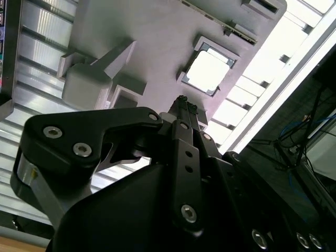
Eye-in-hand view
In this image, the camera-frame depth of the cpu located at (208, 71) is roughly 26 cm.
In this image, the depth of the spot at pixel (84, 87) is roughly 14 cm.
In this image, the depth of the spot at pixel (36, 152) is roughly 7 cm.
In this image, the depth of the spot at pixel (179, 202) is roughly 7 cm.
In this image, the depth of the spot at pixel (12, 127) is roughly 34 cm.
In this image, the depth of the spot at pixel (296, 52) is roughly 26 cm.
